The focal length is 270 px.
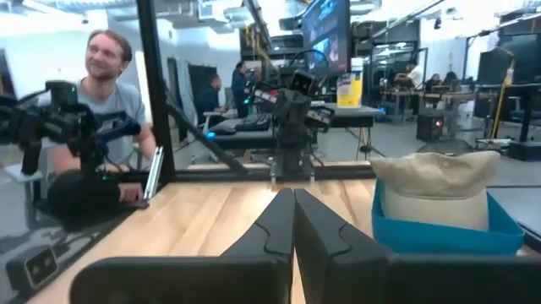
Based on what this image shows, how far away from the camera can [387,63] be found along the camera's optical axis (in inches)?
210.97

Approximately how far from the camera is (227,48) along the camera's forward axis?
513.2 cm

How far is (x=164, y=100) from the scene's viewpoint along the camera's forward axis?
2.435ft

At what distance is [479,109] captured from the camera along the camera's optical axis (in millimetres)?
4445

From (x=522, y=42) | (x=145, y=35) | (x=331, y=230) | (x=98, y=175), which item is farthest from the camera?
(x=522, y=42)

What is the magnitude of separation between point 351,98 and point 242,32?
4439 millimetres

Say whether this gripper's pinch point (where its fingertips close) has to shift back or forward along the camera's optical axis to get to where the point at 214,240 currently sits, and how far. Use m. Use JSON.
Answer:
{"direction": "forward", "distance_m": 0.377}

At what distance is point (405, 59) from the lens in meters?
5.27

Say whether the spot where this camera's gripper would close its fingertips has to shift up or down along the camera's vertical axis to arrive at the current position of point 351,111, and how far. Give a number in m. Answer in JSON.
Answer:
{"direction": "up", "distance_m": 0.202}

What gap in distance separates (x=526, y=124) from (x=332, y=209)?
5.04 m

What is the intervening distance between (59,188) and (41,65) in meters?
4.60

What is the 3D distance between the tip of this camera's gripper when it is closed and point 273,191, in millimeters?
598

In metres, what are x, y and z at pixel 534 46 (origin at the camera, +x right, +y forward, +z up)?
(3.905, 3.988, 1.576)

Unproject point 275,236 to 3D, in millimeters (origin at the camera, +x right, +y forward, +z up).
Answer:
(2, 66, -20)

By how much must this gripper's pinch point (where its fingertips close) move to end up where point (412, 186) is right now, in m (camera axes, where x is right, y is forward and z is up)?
(0.232, 0.349, -0.036)

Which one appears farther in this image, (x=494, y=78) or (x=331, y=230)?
(x=494, y=78)

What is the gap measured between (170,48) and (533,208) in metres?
5.55

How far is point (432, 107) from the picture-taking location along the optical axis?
194.46 inches

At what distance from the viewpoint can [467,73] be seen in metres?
4.86

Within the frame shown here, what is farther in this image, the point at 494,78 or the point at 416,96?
the point at 416,96

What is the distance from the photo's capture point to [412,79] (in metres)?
5.24

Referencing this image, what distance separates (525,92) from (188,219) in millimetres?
5388

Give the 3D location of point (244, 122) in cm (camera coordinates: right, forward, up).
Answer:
(-11.6, 130.2, 14.8)

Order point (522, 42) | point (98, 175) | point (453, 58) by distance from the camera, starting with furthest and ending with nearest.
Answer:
point (453, 58), point (522, 42), point (98, 175)

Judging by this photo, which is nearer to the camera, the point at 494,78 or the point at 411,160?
the point at 411,160

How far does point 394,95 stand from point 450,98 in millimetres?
993

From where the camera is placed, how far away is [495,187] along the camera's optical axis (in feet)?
9.57
